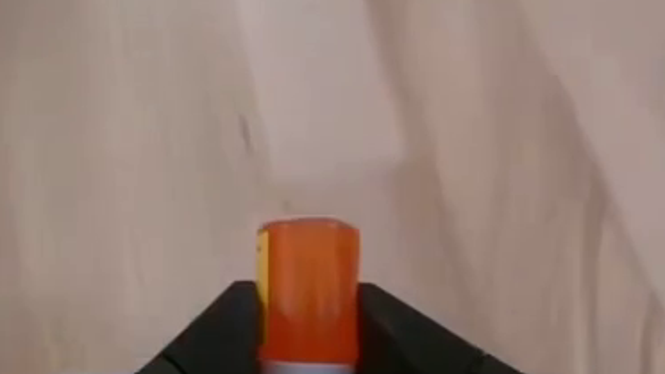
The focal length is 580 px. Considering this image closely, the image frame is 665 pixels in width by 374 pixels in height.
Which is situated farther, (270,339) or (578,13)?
(578,13)

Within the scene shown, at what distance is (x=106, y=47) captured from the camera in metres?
0.180

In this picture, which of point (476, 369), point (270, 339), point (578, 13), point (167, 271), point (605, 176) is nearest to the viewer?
point (476, 369)

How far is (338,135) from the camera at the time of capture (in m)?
0.174

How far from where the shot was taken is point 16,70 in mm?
174

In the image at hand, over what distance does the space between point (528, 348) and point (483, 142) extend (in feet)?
0.193

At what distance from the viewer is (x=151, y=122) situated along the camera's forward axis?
171 mm

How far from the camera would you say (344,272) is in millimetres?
98

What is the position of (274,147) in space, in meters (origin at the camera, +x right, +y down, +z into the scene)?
(-0.018, -0.011, 0.171)

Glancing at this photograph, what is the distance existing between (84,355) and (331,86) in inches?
4.13

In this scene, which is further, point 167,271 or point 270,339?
point 167,271

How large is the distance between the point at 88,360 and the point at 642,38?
0.190 m

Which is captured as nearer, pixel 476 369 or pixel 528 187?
pixel 476 369

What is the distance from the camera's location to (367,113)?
0.177 metres

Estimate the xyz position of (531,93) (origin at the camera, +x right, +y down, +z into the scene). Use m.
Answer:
(0.059, -0.028, 0.184)

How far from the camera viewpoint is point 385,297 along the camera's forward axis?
9.9 cm

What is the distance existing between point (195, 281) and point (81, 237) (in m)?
0.036

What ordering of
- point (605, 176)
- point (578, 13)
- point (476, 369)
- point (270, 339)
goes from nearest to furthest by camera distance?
point (476, 369)
point (270, 339)
point (605, 176)
point (578, 13)

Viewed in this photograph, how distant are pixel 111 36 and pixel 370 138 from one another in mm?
89

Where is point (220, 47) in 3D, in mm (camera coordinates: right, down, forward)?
(-36, -44, 183)

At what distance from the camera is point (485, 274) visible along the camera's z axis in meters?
0.161

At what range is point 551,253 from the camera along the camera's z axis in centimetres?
16.5

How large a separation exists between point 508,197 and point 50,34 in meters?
0.150
